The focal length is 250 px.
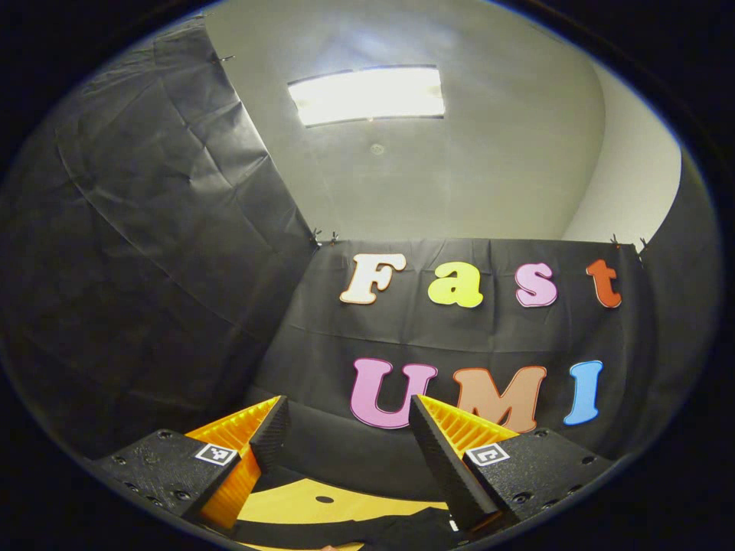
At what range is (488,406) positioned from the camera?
0.587 m

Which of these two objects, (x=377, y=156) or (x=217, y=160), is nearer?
(x=217, y=160)

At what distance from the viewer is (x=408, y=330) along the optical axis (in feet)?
2.748

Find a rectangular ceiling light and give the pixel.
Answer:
(366, 94)

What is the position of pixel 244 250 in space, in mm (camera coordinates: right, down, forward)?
(-435, -102, 780)

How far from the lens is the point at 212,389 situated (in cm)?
61.9

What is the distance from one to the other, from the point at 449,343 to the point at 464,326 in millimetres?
93

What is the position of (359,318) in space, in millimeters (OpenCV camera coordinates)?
(-30, 189, 919)

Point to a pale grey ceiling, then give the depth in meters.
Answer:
[475, 168], 0.957 meters

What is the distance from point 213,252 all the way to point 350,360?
61.9 cm

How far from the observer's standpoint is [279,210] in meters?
0.955

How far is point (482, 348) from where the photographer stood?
2.389 ft

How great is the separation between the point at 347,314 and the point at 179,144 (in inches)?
35.39

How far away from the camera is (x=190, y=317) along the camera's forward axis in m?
0.562

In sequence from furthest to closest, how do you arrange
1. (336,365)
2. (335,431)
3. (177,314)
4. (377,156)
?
(377,156) > (336,365) > (335,431) > (177,314)

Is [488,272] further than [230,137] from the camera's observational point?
Yes

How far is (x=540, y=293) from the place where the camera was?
0.788 metres

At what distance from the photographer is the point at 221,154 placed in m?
0.580

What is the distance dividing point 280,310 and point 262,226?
1.407 feet
